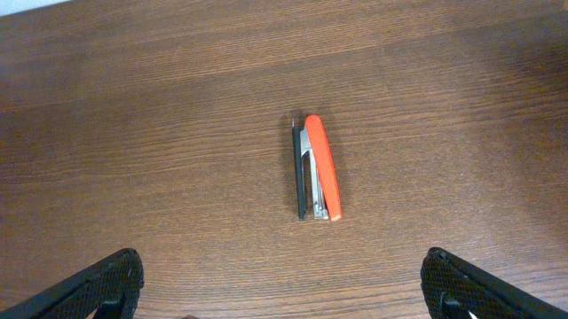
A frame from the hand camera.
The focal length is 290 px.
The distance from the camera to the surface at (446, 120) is 28 cm.
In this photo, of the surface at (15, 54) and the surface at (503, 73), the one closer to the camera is the surface at (503, 73).
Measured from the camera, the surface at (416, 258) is 27 cm away.
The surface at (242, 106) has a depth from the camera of 32 cm.
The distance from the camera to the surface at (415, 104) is 29 cm.
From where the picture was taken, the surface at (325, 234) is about 29 cm away.
